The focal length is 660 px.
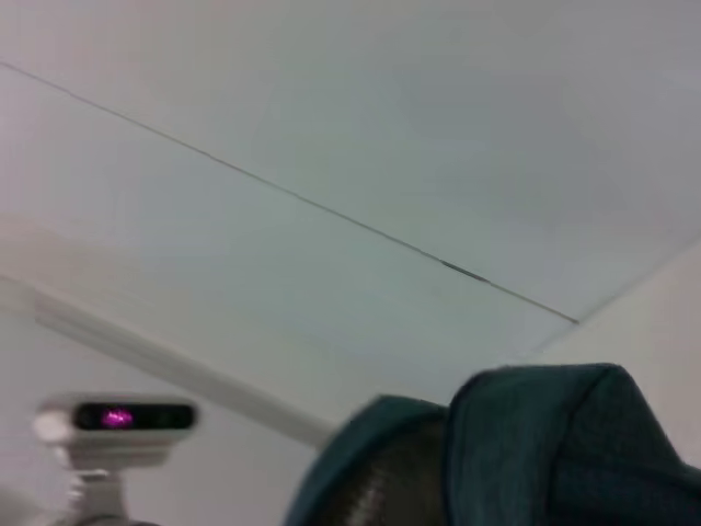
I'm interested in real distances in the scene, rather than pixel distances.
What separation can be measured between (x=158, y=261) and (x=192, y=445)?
1.703 ft

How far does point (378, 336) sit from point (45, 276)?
1.894 ft

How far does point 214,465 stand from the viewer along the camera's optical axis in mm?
1241

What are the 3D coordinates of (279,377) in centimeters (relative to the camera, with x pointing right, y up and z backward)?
(-12.6, -18.2, -106.9)

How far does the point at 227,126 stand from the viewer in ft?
1.80

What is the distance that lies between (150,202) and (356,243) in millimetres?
238

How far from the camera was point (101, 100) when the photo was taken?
580 mm

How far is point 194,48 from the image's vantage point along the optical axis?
484 mm

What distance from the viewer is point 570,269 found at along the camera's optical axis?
551 millimetres

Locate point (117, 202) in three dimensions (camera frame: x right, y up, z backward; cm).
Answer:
(-26.7, 6.9, -74.0)

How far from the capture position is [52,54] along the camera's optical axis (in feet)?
1.79

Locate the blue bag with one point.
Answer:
(548, 450)

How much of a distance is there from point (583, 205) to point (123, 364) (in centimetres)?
97.9

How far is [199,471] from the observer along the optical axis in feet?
4.06

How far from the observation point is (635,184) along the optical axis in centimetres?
44.8

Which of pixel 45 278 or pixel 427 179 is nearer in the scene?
pixel 427 179

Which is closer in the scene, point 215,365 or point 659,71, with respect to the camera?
point 659,71

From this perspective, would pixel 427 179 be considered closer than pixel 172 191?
Yes
